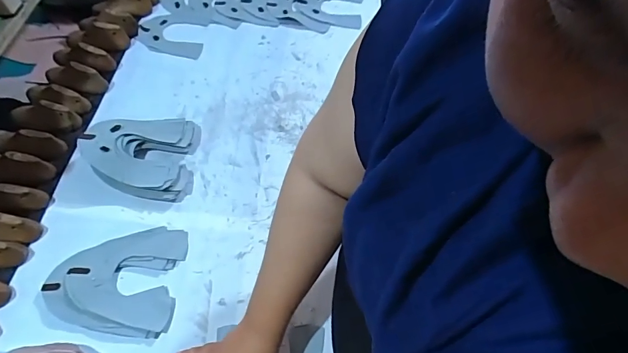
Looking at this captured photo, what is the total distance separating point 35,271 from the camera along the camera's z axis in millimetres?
632

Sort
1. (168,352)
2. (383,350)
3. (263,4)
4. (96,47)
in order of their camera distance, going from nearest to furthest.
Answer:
1. (383,350)
2. (168,352)
3. (96,47)
4. (263,4)

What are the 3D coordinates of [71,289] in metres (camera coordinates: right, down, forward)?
(-0.368, 0.172, 0.606)

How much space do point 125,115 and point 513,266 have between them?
0.729m

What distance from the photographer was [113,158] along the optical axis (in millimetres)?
690

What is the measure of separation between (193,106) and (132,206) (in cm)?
24.1

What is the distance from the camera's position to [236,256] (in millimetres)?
661

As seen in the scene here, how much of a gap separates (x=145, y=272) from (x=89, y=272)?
0.083 metres

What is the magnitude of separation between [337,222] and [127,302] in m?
0.371

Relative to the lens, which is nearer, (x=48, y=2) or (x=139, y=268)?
(x=139, y=268)

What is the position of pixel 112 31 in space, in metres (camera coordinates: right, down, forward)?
(-0.437, -0.314, 0.865)

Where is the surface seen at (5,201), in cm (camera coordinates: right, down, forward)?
(-51.4, 4.2, 66.3)

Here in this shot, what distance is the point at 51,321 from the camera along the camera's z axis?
588 millimetres

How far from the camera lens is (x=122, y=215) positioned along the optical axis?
68.9 centimetres

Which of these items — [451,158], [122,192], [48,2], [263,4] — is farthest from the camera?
[48,2]

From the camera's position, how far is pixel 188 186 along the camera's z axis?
2.392ft

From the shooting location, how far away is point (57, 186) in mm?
715

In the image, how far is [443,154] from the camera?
246 millimetres

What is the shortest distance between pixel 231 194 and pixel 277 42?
0.412 meters

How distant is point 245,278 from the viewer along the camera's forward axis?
64.1 cm

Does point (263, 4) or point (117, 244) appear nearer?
point (117, 244)

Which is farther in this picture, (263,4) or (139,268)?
(263,4)

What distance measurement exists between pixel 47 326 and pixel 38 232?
16.1cm
